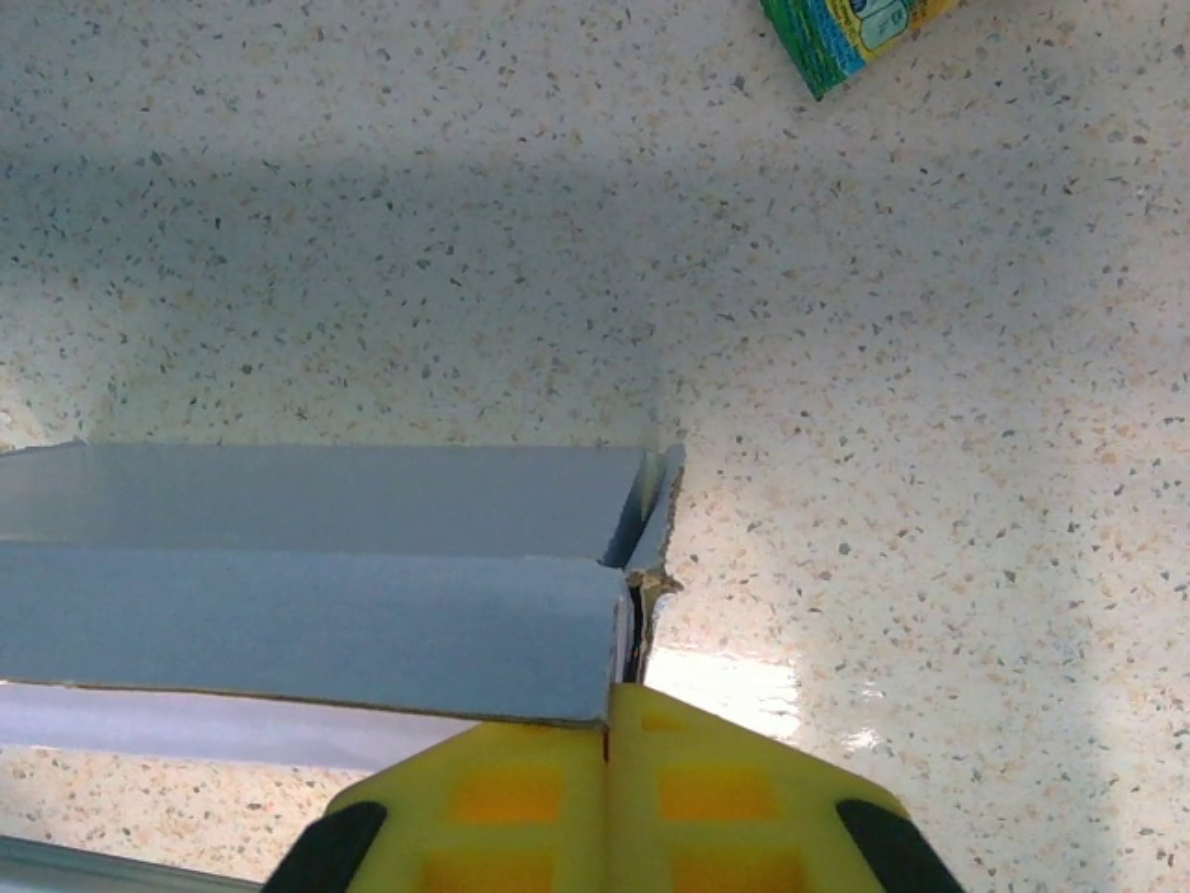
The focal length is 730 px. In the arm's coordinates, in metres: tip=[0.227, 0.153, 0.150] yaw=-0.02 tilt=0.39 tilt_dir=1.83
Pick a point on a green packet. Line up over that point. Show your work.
Green packet: at (832, 38)
Going straight down, the gripper lands at: (657, 525)
Gap right in the picture: about 0.048 m
Gap up in the picture: about 0.133 m
Picture right, in the arm's axes = (cos(yaw), sin(yaw)) = (cos(-0.02), sin(-0.02)) = (1.000, -0.020)
Picture up, in the arm's axes = (-sin(yaw), cos(yaw)) = (0.020, 1.000)
Move = gap right * picture right + gap up * picture up = 0.048 * (1.000, -0.020) + 0.133 * (0.020, 1.000) = (0.051, 0.132) m
New position = tip + move = (0.227, 0.153) + (0.051, 0.132) = (0.278, 0.285) m
Length of the move = sqrt(0.051^2 + 0.132^2) = 0.142 m
Lined up before the move (within 0.02 m)? 0.142 >= 0.02, so no
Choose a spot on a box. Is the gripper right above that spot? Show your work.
Box: at (294, 605)
Going straight down, the gripper lands at: (657, 525)
Gap right in the picture: about -0.044 m
Gap up in the picture: about 0.013 m (as if seen from straight overhead; perspective puts the point's pixel below the landing spot)
Picture right, in the arm's axes = (cos(yaw), sin(yaw)) = (cos(-0.02), sin(-0.02)) = (1.000, -0.020)
Picture up, in the arm's axes = (-sin(yaw), cos(yaw)) = (0.020, 1.000)
Move = gap right * picture right + gap up * picture up = -0.044 * (1.000, -0.020) + 0.013 * (0.020, 1.000) = (-0.044, 0.014) m
New position = tip + move = (0.227, 0.153) + (-0.044, 0.014) = (0.183, 0.167) m
Length of the move = sqrt((-0.044)^2 + 0.014^2) = 0.046 m
Lined up (within 0.02 m)? 0.046 >= 0.02, so no
